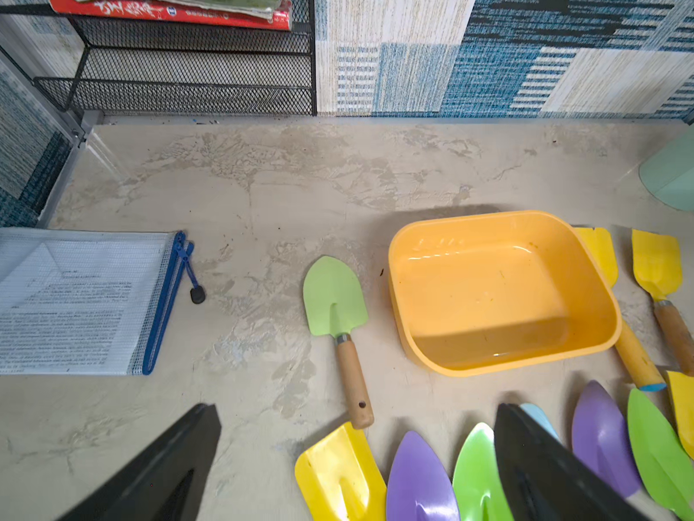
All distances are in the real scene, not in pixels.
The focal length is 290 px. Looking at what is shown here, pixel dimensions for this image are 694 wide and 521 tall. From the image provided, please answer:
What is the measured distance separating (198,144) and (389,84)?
12.71 inches

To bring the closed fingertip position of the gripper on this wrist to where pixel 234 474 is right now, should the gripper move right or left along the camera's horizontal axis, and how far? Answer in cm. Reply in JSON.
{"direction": "left", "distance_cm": 10.9}

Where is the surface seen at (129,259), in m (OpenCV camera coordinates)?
(-0.261, -0.002, 0.360)

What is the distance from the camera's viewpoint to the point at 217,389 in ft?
1.02

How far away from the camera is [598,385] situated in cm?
32.0

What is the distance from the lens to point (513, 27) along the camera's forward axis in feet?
1.40

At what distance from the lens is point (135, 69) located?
42.7 centimetres

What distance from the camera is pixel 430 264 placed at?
15.24 inches

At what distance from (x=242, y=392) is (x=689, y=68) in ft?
2.90

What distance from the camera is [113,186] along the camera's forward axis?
1.355 ft

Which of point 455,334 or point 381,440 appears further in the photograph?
point 455,334

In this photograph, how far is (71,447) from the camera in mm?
285

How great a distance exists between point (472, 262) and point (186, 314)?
1.183ft

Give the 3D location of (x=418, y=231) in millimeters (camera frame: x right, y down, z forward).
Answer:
(88, -34, 353)

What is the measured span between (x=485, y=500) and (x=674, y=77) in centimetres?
75.3

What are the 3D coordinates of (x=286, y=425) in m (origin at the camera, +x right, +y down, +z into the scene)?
(-0.060, 0.157, 0.303)

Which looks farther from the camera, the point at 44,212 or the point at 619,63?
the point at 619,63

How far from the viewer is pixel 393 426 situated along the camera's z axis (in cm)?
30.9

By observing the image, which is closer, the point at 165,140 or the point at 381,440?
the point at 381,440

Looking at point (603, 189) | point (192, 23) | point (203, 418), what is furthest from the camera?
point (603, 189)

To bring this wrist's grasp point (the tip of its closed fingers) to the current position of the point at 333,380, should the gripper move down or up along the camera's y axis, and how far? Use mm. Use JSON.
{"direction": "down", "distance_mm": 75}

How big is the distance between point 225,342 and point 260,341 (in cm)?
3.8

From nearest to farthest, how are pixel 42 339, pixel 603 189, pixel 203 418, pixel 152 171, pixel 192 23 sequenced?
pixel 203 418 → pixel 42 339 → pixel 192 23 → pixel 152 171 → pixel 603 189

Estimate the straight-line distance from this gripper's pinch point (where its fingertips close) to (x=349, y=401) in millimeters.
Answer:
220

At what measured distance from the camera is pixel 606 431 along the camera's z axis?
0.31 m

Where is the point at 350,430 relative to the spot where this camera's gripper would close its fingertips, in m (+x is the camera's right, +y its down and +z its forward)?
(0.000, 0.110, 0.199)

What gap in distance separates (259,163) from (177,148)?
4.99 inches
